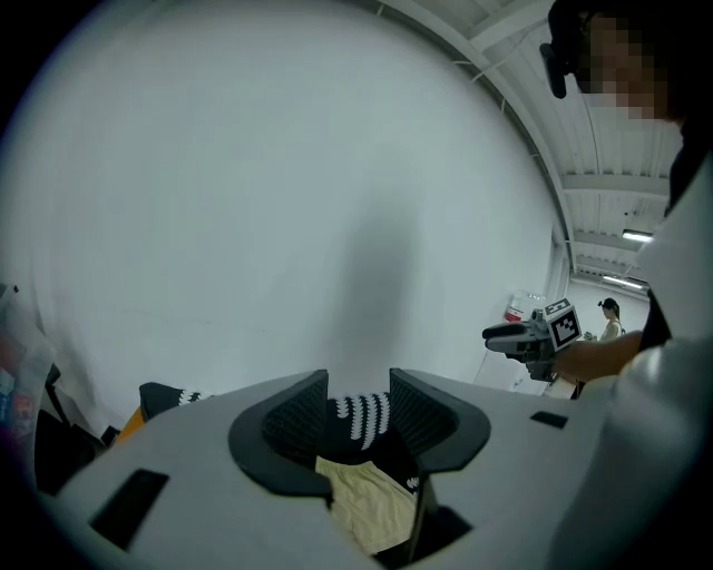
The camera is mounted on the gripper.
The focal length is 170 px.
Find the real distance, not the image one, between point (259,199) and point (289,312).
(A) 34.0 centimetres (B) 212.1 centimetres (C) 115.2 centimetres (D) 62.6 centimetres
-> A
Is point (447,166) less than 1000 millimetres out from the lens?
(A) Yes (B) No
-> A
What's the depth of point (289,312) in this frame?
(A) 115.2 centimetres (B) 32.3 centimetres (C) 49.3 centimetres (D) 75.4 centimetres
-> C
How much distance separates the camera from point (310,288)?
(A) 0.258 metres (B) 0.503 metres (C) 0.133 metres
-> B
